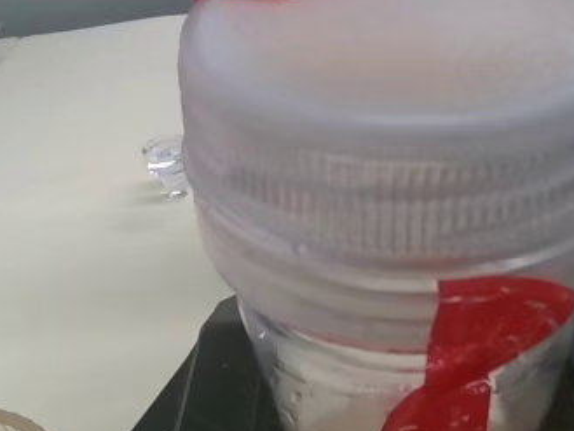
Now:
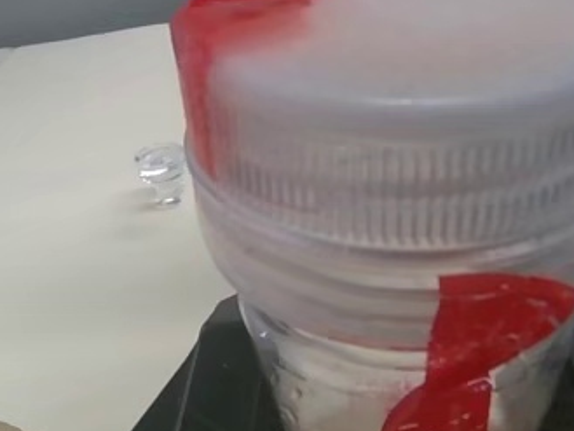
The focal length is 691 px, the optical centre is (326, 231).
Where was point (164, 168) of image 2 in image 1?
[171, 161]
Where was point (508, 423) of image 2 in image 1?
on the gripper
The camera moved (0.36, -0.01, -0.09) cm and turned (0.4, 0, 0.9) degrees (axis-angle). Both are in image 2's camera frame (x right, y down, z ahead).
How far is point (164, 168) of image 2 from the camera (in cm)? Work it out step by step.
Same point in image 1: (171, 161)
Lens distortion: small
With the camera's turn undone = (171, 161) rotated by (-0.4, 0, -0.9) degrees = (170, 168)
Shift in x = 170 - 164 = 6 px, too small to triangulate
Depth by eye ~ 39.5 cm
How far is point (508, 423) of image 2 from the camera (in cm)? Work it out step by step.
Same point in image 1: it moves with the camera, so can't triangulate
Depth by eye ~ 6.4 cm
